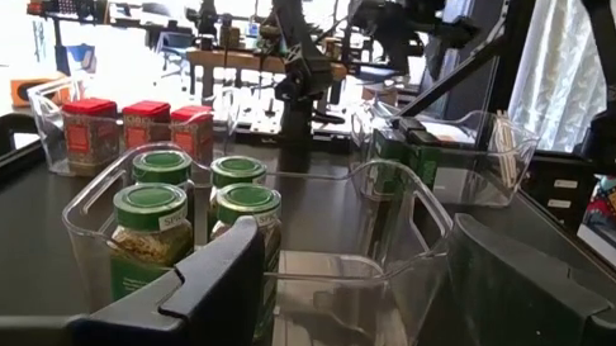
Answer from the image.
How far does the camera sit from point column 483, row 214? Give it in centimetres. 52.8 cm
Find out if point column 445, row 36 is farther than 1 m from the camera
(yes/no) no
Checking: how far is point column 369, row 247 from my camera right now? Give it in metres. 0.403 m
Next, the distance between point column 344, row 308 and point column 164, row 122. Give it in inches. 15.7 in
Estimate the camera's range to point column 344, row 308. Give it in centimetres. 26.3 cm
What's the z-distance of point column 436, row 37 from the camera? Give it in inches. 21.2 in
